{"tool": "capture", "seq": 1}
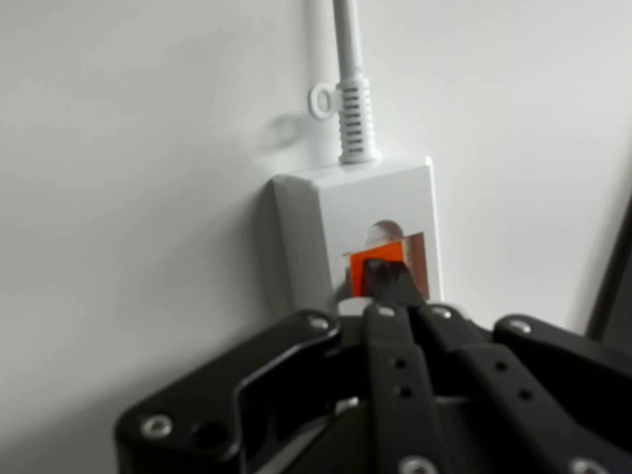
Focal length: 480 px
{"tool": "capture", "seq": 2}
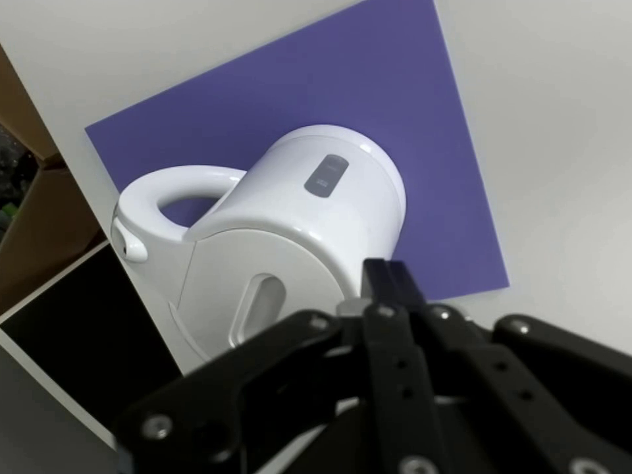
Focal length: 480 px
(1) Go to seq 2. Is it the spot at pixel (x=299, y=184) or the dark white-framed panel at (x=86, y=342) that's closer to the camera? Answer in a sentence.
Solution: Checking the spot at pixel (x=299, y=184) against the dark white-framed panel at (x=86, y=342), the one with less depth is the spot at pixel (x=299, y=184).
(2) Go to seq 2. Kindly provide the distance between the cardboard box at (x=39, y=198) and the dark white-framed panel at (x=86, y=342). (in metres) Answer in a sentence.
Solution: The segment joining the cardboard box at (x=39, y=198) and the dark white-framed panel at (x=86, y=342) has a length of 0.382 m.
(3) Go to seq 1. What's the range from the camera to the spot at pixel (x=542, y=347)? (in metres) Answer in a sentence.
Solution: The spot at pixel (x=542, y=347) sits 0.115 m from the camera.
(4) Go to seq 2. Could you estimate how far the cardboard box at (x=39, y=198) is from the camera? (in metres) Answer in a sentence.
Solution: The z-distance from the camera to the cardboard box at (x=39, y=198) is 0.859 m.
